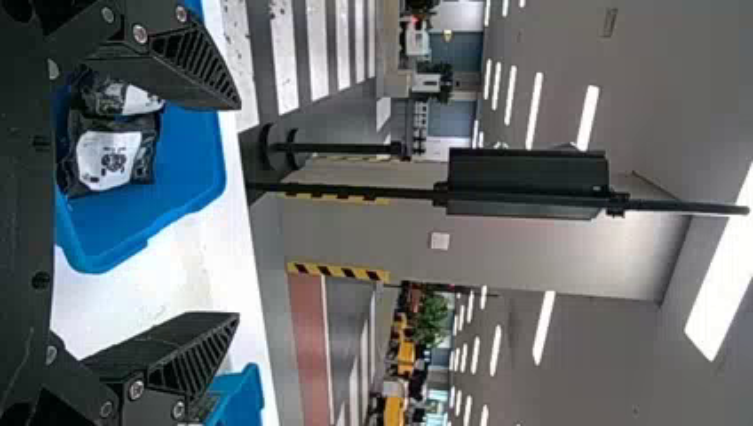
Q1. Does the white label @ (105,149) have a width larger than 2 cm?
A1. yep

